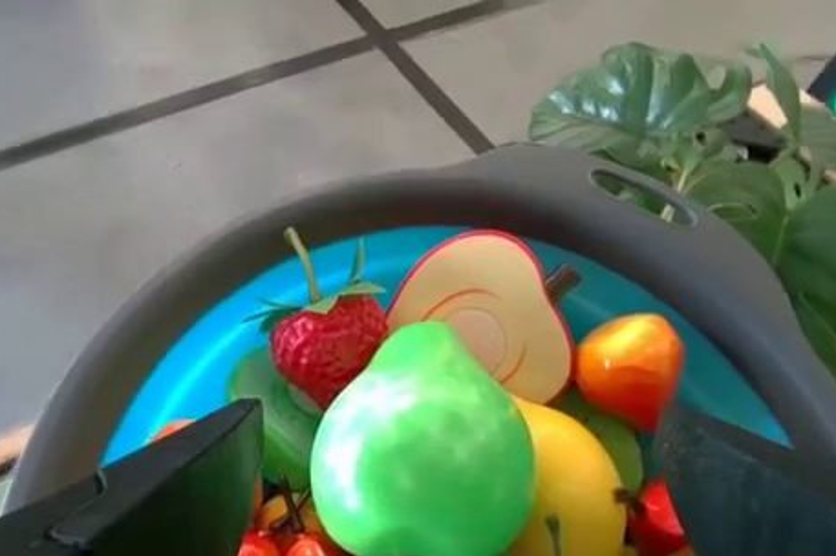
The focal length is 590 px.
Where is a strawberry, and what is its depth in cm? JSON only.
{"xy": [330, 344], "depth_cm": 15.0}
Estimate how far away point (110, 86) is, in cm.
174.0
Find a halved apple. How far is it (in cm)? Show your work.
Position in the image: (489, 328)
Opposite edges: (417, 263), (571, 347)
Size in pixels = √((571 − 417)² + (347 − 263)²) = 175 px
True size ≈ 5.0 cm
Distance from the camera = focal length × true size / size in pixels = 590 × 5.0 / 175 = 16.9 cm
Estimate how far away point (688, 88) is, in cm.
23.4
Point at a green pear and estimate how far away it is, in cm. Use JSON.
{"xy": [419, 456], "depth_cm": 11.4}
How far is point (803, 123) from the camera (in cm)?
24.3
